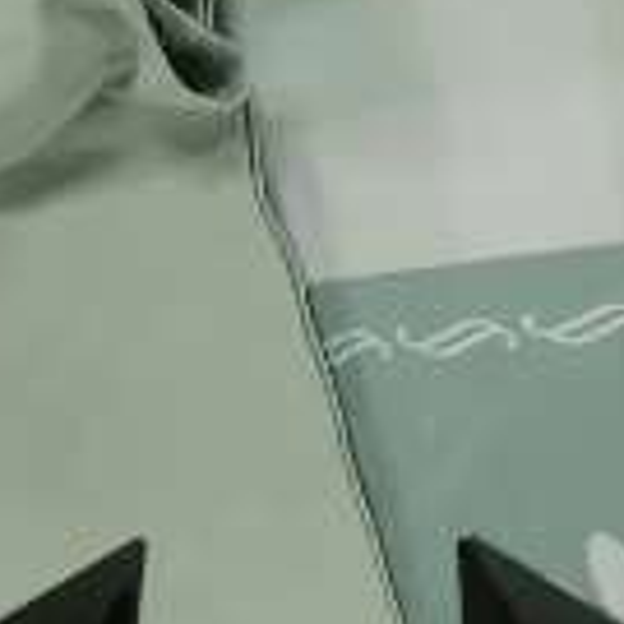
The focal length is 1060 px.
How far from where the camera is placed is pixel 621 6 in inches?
9.45

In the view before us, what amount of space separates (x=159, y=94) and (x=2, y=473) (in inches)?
6.49

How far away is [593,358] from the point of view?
0.888ft

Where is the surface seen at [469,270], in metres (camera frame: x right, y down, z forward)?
(0.041, -0.011, 0.278)

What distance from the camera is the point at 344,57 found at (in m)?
0.272

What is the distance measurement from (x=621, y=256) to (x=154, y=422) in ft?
0.528

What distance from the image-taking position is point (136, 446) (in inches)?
13.87

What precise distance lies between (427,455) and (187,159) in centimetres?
10.9

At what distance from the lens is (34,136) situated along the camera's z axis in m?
0.326

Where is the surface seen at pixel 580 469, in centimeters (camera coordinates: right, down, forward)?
(7.2, 4.2, 28.3)

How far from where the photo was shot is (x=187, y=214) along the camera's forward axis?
311 millimetres

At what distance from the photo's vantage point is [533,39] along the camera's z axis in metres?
0.251

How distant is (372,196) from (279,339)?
5.5 cm

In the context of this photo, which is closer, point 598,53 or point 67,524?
point 598,53

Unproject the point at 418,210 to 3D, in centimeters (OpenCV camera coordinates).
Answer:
(2.8, -2.6, 27.8)

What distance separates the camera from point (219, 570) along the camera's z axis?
1.164ft

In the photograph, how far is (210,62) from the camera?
11.25 inches

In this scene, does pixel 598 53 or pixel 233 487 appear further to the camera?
pixel 233 487

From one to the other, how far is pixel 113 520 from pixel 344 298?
0.132 meters

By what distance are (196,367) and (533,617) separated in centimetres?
18.9
